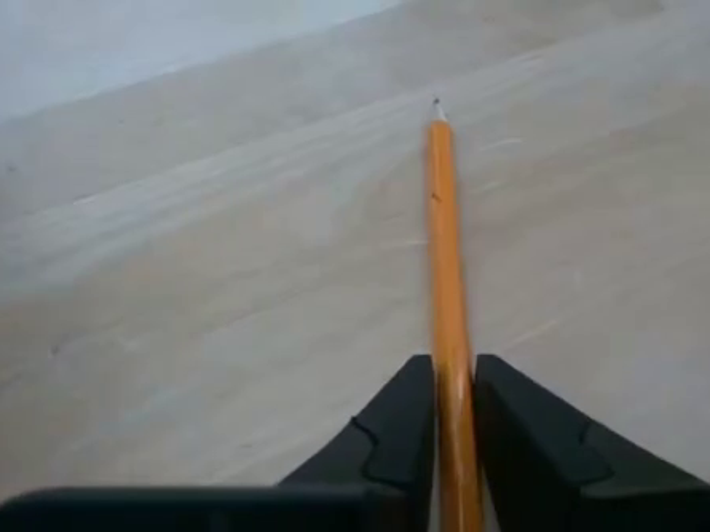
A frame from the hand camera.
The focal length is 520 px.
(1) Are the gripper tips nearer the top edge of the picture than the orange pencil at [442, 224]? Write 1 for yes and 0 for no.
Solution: 0
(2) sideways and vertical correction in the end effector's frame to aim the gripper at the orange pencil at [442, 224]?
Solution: left by 0.3 centimeters, up by 3.0 centimeters
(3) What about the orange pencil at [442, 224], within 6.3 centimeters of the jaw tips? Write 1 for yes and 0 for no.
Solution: 1
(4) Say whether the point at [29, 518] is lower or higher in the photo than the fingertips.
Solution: lower
